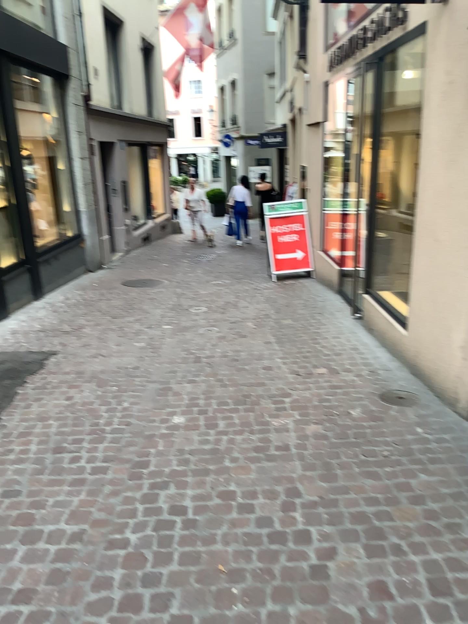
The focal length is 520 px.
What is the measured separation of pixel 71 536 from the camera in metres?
2.27

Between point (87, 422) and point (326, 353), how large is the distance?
6.90ft

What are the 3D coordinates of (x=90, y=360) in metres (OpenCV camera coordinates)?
(-1.25, 0.49, 4.52)

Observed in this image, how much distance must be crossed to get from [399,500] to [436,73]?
2477mm

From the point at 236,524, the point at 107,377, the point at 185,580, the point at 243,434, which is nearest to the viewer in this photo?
the point at 185,580

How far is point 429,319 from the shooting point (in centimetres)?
350

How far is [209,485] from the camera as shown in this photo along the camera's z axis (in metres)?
2.61

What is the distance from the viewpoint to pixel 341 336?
4.89m

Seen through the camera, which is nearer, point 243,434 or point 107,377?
point 243,434

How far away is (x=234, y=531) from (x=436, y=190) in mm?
2403

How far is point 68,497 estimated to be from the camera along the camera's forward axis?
2.55 metres

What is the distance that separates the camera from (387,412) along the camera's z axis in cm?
333

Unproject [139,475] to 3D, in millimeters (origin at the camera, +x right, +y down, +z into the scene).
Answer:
(-494, 894, 2723)

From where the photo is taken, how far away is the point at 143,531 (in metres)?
2.28

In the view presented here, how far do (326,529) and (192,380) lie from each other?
196 centimetres

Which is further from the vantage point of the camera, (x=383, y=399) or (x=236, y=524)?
(x=383, y=399)

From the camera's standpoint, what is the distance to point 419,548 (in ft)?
6.85

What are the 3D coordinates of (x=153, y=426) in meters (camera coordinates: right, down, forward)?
(-0.50, 0.77, 3.27)

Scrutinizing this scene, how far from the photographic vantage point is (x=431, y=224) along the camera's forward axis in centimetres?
340

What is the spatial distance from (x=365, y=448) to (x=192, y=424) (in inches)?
42.4

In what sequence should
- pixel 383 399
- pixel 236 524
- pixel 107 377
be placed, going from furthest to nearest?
pixel 107 377, pixel 383 399, pixel 236 524

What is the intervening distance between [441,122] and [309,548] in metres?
2.57
